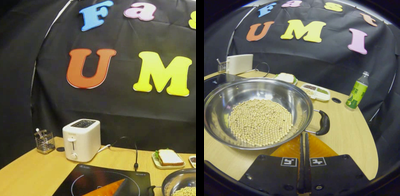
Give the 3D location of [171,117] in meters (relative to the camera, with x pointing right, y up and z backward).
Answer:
(0.424, -0.124, -0.715)

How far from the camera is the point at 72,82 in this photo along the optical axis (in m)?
0.890

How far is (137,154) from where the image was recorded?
593mm

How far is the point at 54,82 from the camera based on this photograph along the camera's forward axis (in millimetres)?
915

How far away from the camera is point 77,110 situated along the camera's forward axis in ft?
2.887

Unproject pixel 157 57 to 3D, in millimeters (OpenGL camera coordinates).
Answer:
(337, 295, -776)

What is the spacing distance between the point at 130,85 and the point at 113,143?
409mm

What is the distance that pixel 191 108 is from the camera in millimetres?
671

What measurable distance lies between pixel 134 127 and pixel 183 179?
50.0cm

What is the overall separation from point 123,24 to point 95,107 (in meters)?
0.662

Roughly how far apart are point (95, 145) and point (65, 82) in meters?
0.486

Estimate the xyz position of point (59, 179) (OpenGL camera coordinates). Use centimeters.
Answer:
(-17.2, -28.8, -40.0)

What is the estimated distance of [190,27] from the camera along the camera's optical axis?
72.2 cm

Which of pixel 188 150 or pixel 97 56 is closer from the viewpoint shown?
pixel 188 150

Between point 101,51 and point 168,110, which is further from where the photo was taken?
point 101,51

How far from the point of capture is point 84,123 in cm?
65.8

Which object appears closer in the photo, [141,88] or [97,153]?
[97,153]

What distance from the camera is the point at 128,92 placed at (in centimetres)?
81.0

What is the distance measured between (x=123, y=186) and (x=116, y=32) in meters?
0.959

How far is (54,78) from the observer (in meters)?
0.915

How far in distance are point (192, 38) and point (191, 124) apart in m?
0.682
